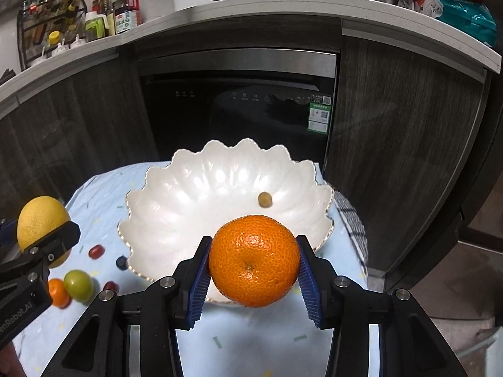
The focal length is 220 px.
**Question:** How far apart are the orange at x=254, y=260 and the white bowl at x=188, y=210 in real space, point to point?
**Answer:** Approximately 0.269 m.

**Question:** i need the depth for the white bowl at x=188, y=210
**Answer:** Approximately 0.336 m.

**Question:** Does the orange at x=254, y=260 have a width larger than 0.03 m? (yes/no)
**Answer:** Yes.

